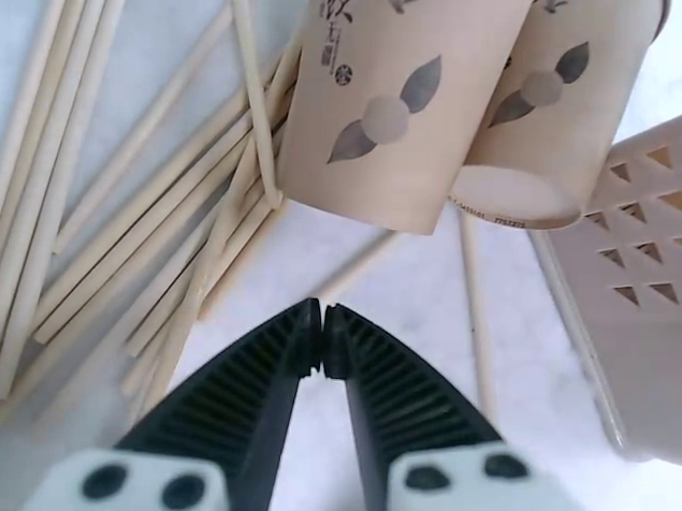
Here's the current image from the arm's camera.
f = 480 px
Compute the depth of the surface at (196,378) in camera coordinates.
It's 4.0 in away.
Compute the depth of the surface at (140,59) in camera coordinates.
It's 7.0 in away.
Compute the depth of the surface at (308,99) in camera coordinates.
It's 5.7 in away.
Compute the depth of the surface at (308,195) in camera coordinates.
It's 5.7 in away.
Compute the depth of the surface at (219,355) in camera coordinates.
It's 4.3 in away.
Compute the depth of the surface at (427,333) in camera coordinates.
It's 7.9 in away.
